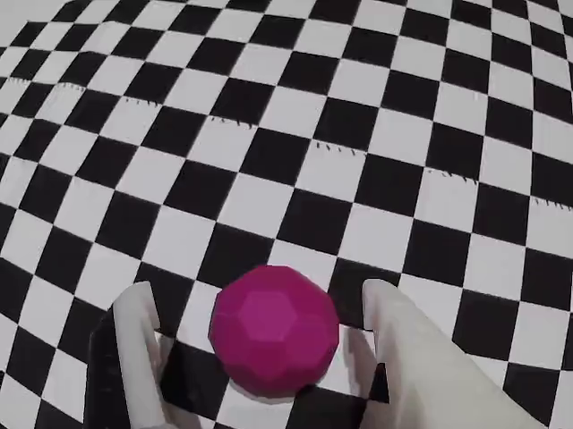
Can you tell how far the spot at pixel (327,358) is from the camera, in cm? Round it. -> Approximately 12 cm.
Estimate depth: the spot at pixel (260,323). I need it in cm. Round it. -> Approximately 11 cm.
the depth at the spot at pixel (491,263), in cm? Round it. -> Approximately 15 cm.
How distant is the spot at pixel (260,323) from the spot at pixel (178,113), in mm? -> Approximately 98 mm.
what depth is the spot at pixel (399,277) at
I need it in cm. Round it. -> Approximately 15 cm.
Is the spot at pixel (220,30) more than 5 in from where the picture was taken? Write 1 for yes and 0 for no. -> 1
